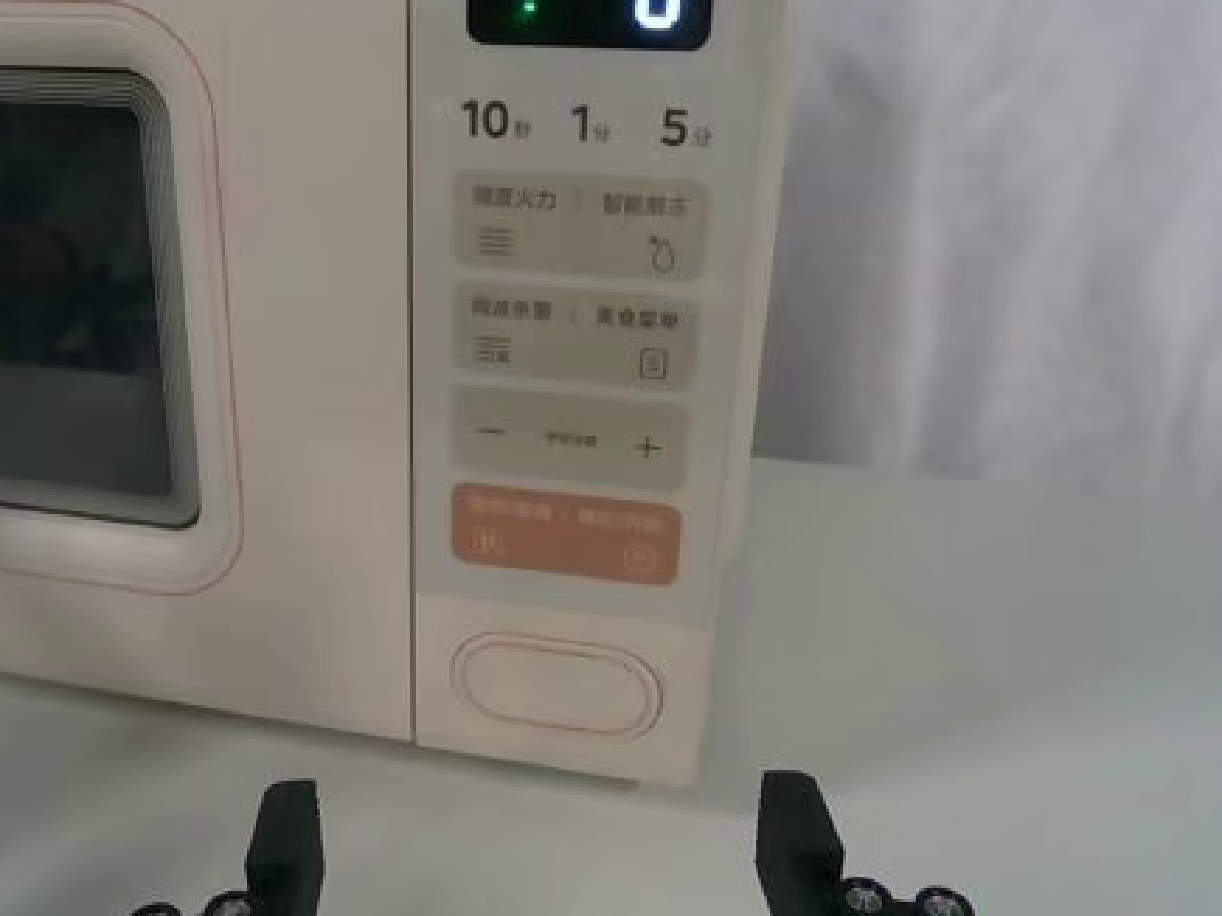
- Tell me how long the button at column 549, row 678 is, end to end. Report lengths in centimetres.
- It measures roughly 5.7 cm.
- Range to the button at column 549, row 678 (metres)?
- 0.301 m.
